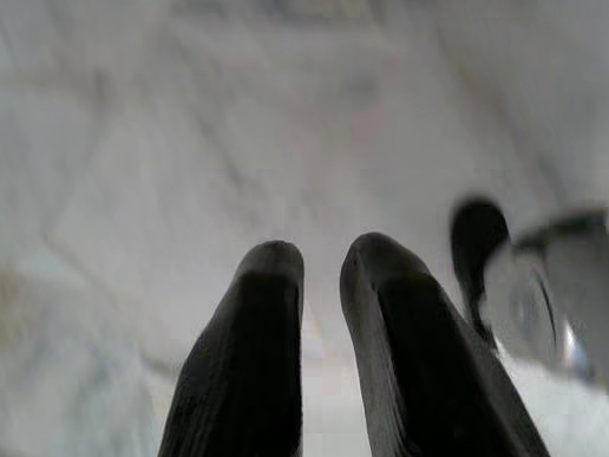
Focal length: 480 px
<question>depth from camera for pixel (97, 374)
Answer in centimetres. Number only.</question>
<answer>81.8</answer>
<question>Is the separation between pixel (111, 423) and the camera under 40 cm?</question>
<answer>no</answer>
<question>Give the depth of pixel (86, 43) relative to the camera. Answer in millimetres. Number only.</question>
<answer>812</answer>
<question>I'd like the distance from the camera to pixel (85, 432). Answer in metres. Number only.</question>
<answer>0.832</answer>
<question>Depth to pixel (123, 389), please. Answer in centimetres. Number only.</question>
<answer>80.8</answer>
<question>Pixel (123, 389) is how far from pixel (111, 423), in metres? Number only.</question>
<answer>0.069</answer>
